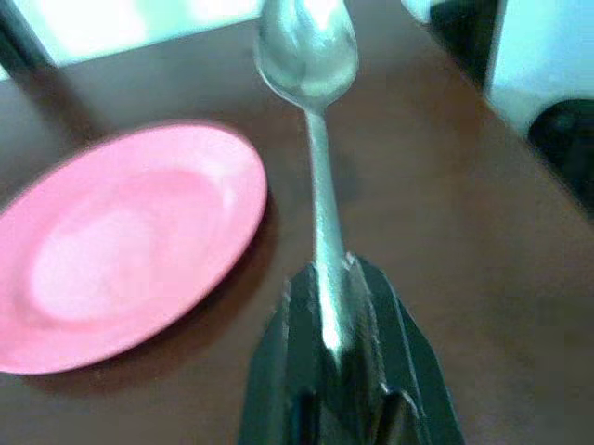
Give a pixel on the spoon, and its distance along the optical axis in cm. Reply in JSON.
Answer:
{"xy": [315, 112], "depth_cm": 15.7}

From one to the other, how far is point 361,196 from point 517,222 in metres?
0.086

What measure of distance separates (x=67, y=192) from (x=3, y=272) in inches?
3.06

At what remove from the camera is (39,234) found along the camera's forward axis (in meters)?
0.270

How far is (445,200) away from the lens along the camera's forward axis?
0.218 m

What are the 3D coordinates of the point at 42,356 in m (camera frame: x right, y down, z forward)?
(-0.133, 0.071, 0.192)

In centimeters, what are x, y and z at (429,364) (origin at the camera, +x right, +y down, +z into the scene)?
(2.4, 2.7, 7.0)

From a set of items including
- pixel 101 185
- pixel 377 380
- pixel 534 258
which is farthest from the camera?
pixel 101 185

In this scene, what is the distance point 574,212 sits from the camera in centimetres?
19.4

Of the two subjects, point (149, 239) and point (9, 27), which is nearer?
point (149, 239)

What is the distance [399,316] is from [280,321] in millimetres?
25

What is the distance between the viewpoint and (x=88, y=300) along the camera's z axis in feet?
0.733

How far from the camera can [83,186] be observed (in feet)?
0.983

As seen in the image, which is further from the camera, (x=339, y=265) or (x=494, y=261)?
(x=494, y=261)

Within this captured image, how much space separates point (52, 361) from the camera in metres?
0.188

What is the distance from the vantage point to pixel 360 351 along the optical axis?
79mm

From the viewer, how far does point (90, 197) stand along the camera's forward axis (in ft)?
0.954

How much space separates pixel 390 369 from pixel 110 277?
0.697ft
